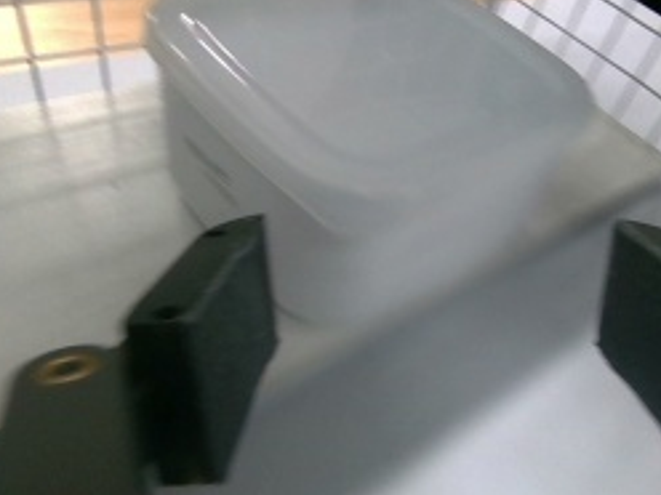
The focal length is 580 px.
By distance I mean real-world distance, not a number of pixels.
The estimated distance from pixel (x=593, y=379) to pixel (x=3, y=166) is 23 centimeters.
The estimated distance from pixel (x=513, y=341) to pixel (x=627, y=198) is 13 centimeters.
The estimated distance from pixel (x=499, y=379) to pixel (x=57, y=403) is 16 centimeters.
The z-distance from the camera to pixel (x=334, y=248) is 16 centimeters.
